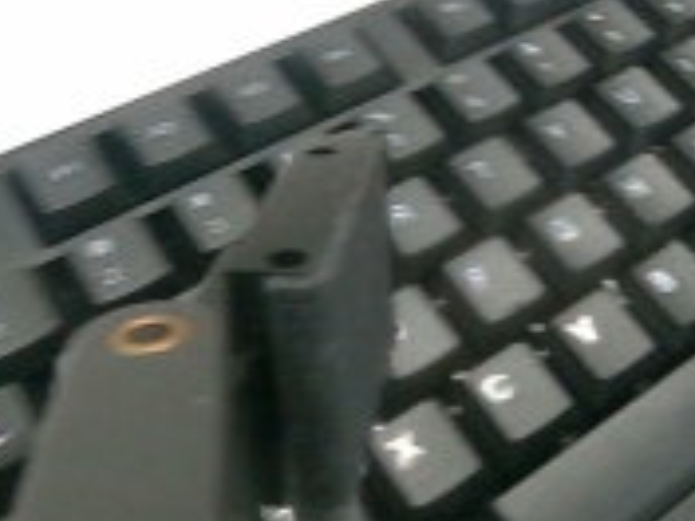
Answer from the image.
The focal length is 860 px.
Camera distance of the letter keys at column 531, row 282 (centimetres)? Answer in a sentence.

Along the camera's viewing axis, the letter keys at column 531, row 282 is 14.8 cm out.

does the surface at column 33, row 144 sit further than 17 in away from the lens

no

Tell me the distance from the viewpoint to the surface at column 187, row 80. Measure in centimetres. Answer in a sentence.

The surface at column 187, row 80 has a depth from the camera of 17.9 cm.

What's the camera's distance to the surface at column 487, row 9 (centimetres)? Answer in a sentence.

From the viewpoint of this photo, the surface at column 487, row 9 is 19.1 cm away.

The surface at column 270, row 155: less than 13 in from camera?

yes

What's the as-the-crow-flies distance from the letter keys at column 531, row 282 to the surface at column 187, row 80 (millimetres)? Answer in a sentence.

The estimated distance from the surface at column 187, row 80 to the letter keys at column 531, row 282 is 81 mm.

